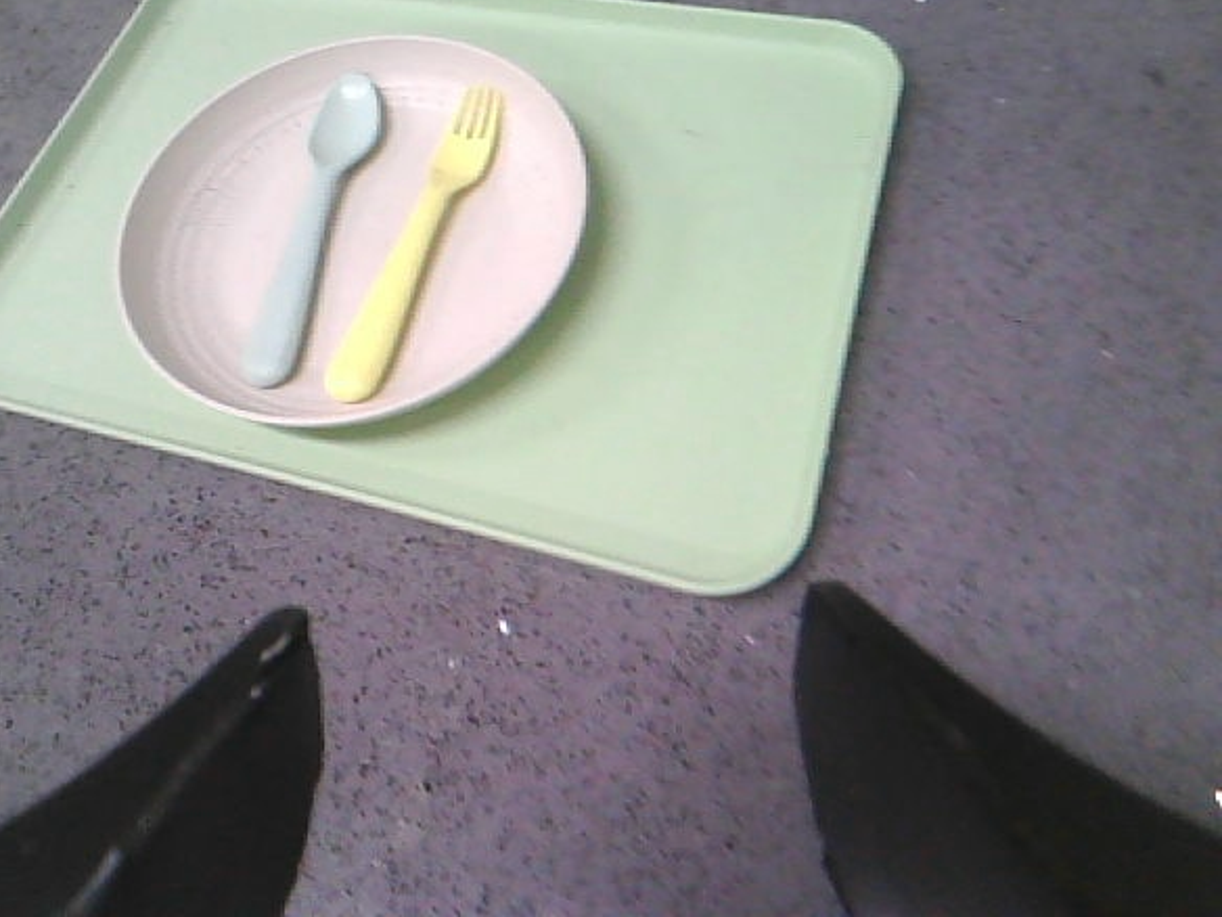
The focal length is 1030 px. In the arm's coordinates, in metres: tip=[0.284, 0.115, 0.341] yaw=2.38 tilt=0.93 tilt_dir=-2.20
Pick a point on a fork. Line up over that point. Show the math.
Fork: pixel (358, 367)
Where the gripper would land: (714, 903)
Error right in the picture ≈ -0.119 m
Error up in the picture ≈ 0.190 m
Picture right, in the arm's axes = (cos(yaw), sin(yaw)) = (cos(2.38), sin(2.38)) = (-0.724, 0.690)
Picture up, in the arm's axes = (-sin(yaw), cos(yaw)) = (-0.690, -0.724)
Move = error right × picture right + error up × picture up = -0.119 × (-0.724, 0.690) + 0.190 × (-0.690, -0.724) = (-0.045, -0.220) m
New position = tip + move = (0.284, 0.115) + (-0.045, -0.220) = (0.239, -0.105) m
Distance to move = √((-0.045)² + (-0.220)²) = 0.225 m
Lined up before the move (within 0.02 m)? 0.225 ≥ 0.02, so no
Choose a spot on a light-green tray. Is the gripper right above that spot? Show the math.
Light-green tray: pixel (647, 436)
Where the gripper would land: (714, 903)
Error right in the picture ≈ -0.008 m
Error up in the picture ≈ 0.154 m
Picture right, in the arm's axes = (cos(yaw), sin(yaw)) = (cos(2.38), sin(2.38)) = (-0.724, 0.690)
Picture up, in the arm's axes = (-sin(yaw), cos(yaw)) = (-0.690, -0.724)
Move = error right × picture right + error up × picture up = -0.008 × (-0.724, 0.690) + 0.154 × (-0.690, -0.724) = (-0.100, -0.117) m
New position = tip + move = (0.284, 0.115) + (-0.100, -0.117) = (0.184, -0.002) m
Distance to move = √((-0.100)² + (-0.117)²) = 0.154 m
Lined up (within 0.02 m)? 0.154 ≥ 0.02, so no
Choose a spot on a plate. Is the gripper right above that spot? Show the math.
Plate: pixel (210, 216)
Where the gripper would land: (714, 903)
Error right in the picture ≈ -0.200 m
Error up in the picture ≈ 0.286 m
Picture right, in the arm's axes = (cos(yaw), sin(yaw)) = (cos(2.38), sin(2.38)) = (-0.724, 0.690)
Picture up, in the arm's axes = (-sin(yaw), cos(yaw)) = (-0.690, -0.724)
Move = error right × picture right + error up × picture up = -0.200 × (-0.724, 0.690) + 0.286 × (-0.690, -0.724) = (-0.053, -0.345) m
New position = tip + move = (0.284, 0.115) + (-0.053, -0.345) = (0.231, -0.230) m
Distance to move = √((-0.053)² + (-0.345)²) = 0.349 m
Lined up (within 0.02 m)? 0.349 ≥ 0.02, so no
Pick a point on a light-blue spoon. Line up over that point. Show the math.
Light-blue spoon: pixel (346, 132)
Where the gripper would land: (714, 903)
Error right in the picture ≈ -0.137 m
Error up in the picture ≈ 0.324 m
Picture right, in the arm's axes = (cos(yaw), sin(yaw)) = (cos(2.38), sin(2.38)) = (-0.724, 0.690)
Picture up, in the arm's axes = (-sin(yaw), cos(yaw)) = (-0.690, -0.724)
Move = error right × picture right + error up × picture up = -0.137 × (-0.724, 0.690) + 0.324 × (-0.690, -0.724) = (-0.124, -0.329) m
New position = tip + move = (0.284, 0.115) + (-0.124, -0.329) = (0.160, -0.214) m
Distance to move = √((-0.124)² + (-0.329)²) = 0.352 m
Lined up before the move (within 0.02 m)? 0.352 ≥ 0.02, so no
